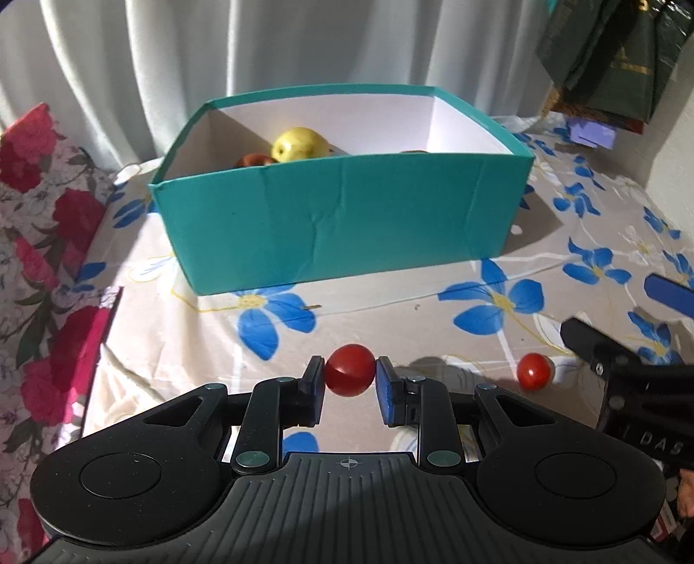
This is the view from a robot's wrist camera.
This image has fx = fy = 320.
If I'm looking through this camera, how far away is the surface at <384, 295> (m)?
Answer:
0.258 m
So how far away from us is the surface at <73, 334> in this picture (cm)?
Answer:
21.9 cm
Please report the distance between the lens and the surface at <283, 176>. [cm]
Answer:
18.8 cm
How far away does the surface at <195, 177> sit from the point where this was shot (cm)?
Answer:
17.6 cm
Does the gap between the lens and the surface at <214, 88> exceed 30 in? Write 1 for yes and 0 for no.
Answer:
0
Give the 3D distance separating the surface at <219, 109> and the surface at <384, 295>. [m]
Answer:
0.283 m
